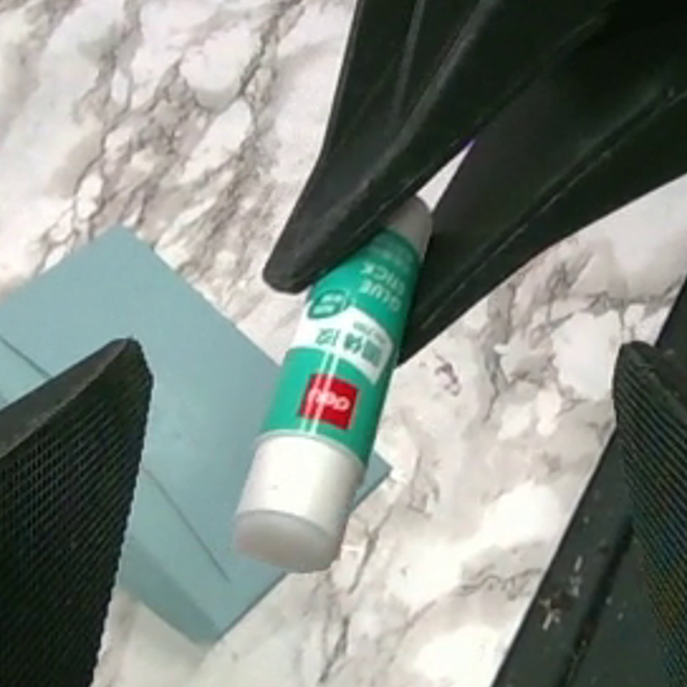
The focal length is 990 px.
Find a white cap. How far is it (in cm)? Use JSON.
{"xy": [301, 486], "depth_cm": 15.2}
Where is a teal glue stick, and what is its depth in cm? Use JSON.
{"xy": [319, 435], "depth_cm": 15.7}
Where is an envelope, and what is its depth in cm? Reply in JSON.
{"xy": [109, 291], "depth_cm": 54.8}
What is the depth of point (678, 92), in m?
0.166
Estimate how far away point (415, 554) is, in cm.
47.3
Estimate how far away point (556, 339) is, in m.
0.549
